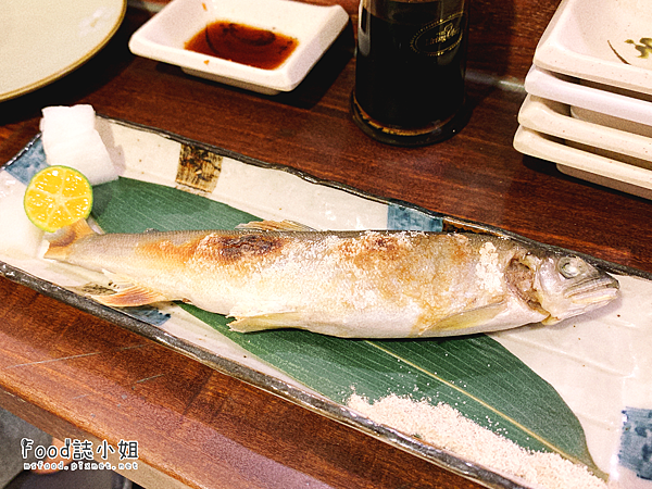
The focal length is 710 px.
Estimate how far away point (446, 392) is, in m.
0.221
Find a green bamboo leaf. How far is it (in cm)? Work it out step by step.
Location: (367, 361)
Edges: (93, 209), (593, 465)
Size in the image = √((593 − 93)² + (465 − 209)²) = 562 px
True size ≈ 17.9 cm
Distance from the camera = focal length × true size ÷ size in the image = 710 × 17.9 ÷ 562 = 22.6 cm
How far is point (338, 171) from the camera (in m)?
0.294
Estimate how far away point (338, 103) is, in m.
0.323
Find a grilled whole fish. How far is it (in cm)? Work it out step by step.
Location: (345, 278)
Edges: (45, 256), (614, 296)
Size in the image = √((614 − 45)² + (296 − 256)²) = 570 px
True size ≈ 18.2 cm
Distance from the camera = focal length × true size ÷ size in the image = 710 × 18.2 ÷ 570 = 22.7 cm
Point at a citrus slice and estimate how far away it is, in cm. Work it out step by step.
Location: (58, 198)
Edges: (27, 213), (88, 183)
Size in the image = √((88 − 27)² + (213 − 183)²) = 68 px
True size ≈ 2.6 cm
Distance from the camera = focal length × true size ÷ size in the image = 710 × 2.6 ÷ 68 = 27.1 cm
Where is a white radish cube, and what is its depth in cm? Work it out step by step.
Location: (76, 142)
Edges: (47, 108), (109, 180)
Size in the image = √((109 − 47)² + (180 − 108)²) = 95 px
True size ≈ 3.8 cm
Distance from the camera = focal length × true size ÷ size in the image = 710 × 3.8 ÷ 95 = 28.4 cm
